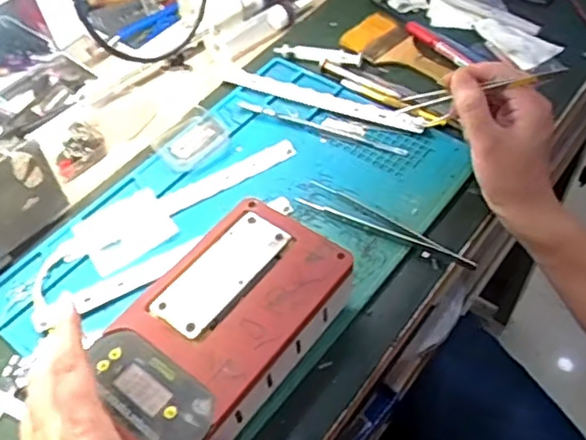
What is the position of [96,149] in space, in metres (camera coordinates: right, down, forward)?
(-0.189, -0.067, 0.587)

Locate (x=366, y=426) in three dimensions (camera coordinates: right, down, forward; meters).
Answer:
(0.065, 0.182, 0.539)

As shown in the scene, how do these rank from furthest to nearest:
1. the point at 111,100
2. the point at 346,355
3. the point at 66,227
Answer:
1. the point at 111,100
2. the point at 66,227
3. the point at 346,355

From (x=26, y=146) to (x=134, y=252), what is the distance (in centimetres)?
11.8

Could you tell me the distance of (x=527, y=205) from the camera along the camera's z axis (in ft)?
1.535

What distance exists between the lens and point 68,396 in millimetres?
331

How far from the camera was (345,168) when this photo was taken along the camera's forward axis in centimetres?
53.6

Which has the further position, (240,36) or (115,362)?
(240,36)

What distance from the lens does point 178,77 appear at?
0.652 meters

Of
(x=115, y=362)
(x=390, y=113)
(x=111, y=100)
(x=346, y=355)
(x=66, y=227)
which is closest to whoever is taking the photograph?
(x=115, y=362)

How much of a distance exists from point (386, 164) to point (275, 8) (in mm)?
251

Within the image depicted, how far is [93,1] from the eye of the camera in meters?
0.711

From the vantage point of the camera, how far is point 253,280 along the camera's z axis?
40.8 cm

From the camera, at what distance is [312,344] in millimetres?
422

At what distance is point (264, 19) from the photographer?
0.684m

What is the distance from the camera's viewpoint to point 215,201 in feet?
1.709

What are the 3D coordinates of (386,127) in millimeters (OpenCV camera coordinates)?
(86, -85, 562)

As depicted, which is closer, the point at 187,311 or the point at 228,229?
the point at 187,311

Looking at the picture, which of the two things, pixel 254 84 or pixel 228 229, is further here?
pixel 254 84

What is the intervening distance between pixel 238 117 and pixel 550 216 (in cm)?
29.5

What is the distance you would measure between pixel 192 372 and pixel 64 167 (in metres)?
0.289

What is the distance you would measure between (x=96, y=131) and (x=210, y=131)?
10.9 centimetres

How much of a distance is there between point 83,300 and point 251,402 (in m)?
0.163
